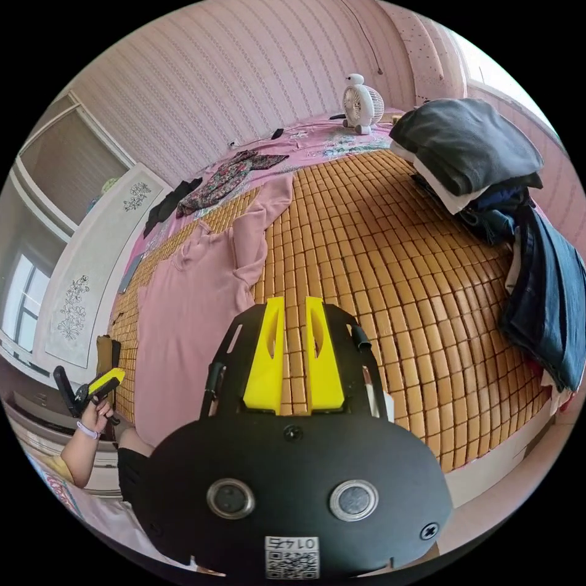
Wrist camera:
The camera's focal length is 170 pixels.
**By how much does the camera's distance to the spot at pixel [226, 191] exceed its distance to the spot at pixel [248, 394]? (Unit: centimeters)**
Roughly 58.1cm

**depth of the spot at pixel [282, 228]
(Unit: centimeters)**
Roughly 39.9cm

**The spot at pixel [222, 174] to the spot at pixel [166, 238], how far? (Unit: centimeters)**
Roughly 44.0cm

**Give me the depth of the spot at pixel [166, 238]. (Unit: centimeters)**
Roughly 74.6cm

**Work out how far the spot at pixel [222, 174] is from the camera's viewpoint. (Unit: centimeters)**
Roughly 70.1cm

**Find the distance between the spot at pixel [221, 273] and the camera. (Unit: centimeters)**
Roughly 40.7cm

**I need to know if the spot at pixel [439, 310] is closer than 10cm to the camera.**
No

